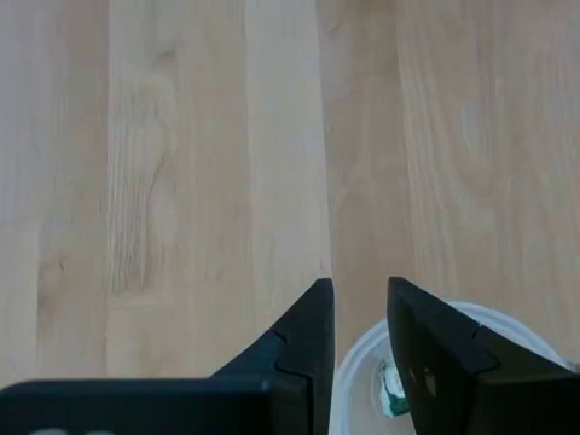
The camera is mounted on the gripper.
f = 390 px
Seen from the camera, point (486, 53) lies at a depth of 22.0 cm.
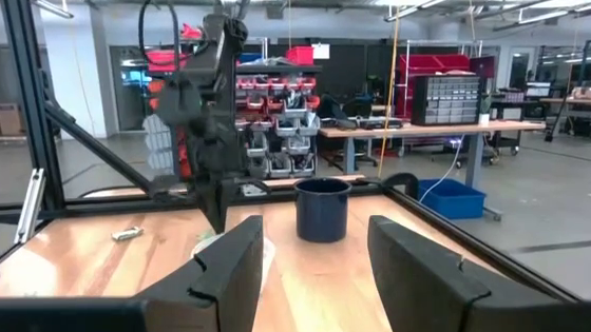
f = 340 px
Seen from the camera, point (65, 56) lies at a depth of 479.5 cm.
